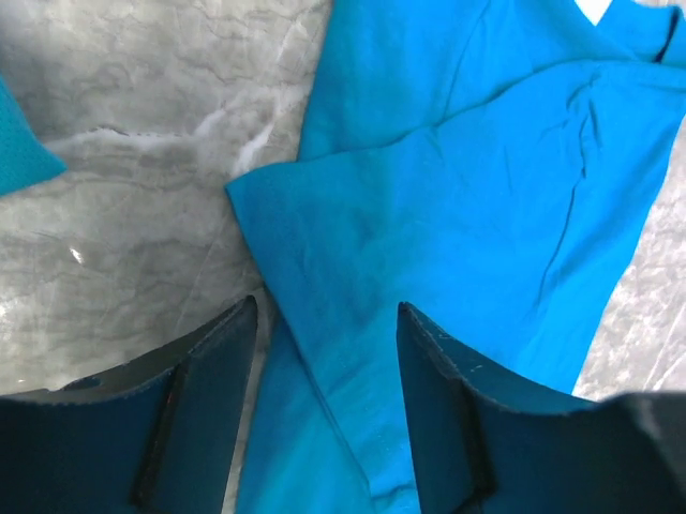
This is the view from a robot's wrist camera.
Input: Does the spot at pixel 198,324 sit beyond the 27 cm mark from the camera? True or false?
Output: false
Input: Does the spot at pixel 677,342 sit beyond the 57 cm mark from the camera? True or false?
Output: false
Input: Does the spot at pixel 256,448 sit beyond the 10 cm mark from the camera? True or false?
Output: true
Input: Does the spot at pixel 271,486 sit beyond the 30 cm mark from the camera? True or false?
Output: false
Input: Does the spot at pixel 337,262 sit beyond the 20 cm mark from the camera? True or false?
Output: false
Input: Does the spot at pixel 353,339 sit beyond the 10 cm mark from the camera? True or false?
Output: true
